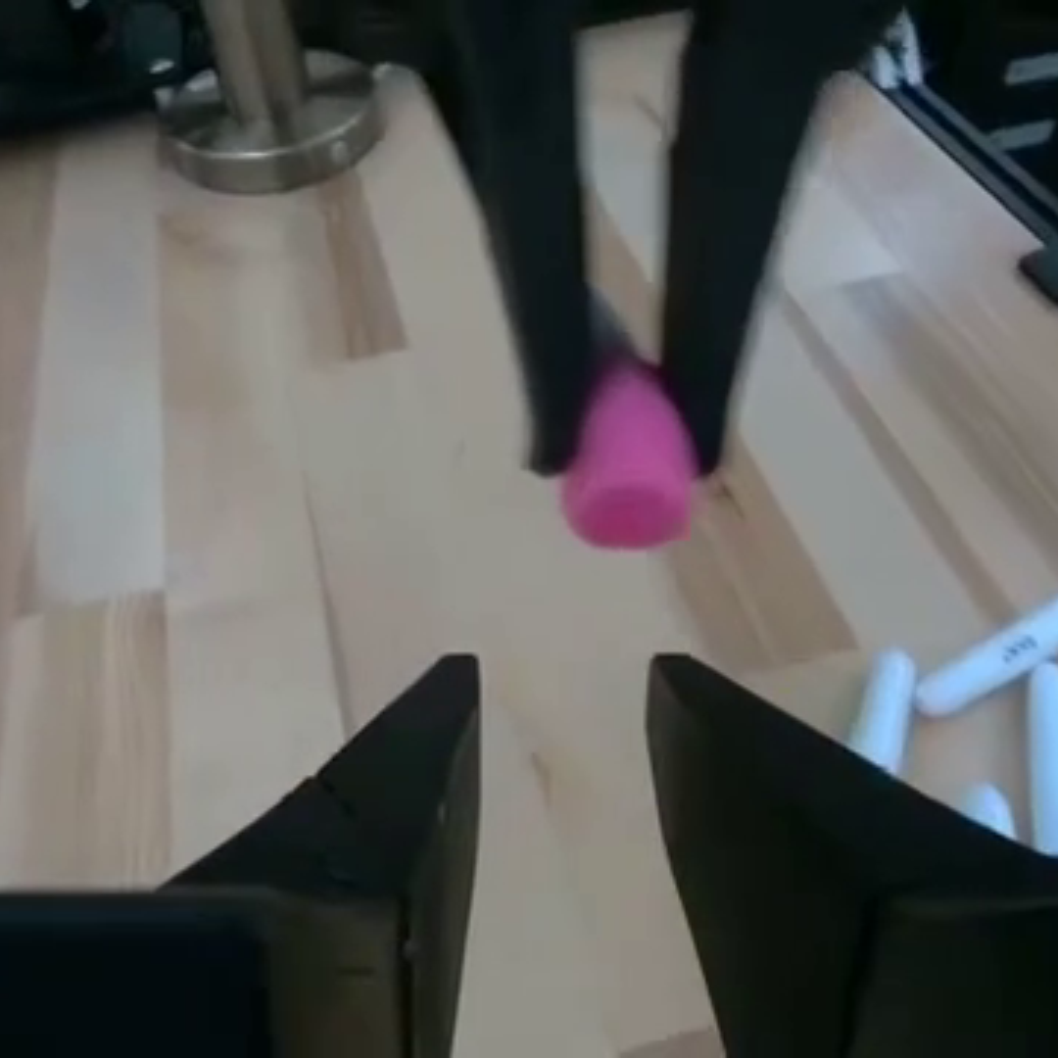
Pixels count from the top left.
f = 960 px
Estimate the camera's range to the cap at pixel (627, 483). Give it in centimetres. 9.8 cm
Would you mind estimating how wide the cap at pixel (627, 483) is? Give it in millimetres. 12 mm
